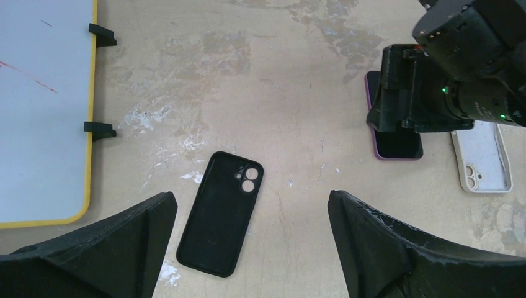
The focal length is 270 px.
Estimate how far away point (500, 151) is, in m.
0.410
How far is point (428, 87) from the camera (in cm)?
28.3
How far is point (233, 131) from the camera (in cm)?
38.2
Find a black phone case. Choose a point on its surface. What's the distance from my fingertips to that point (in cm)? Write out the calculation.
Where the fingertips would meet: at (252, 196), depth ~ 14.8 cm
Black phone case: at (221, 214), depth ~ 34.8 cm
Forward = object depth - fingertip depth = 34.8 - 14.8 = 20.0 cm
Right of the fingertips ~ -5.1 cm
Down from the fingertips ~ 5.7 cm
Distance = sqrt(forward**2 + right**2 + down**2) = sqrt(20.0**2 + (-5.1)**2 + 5.7**2) = 21.4 cm
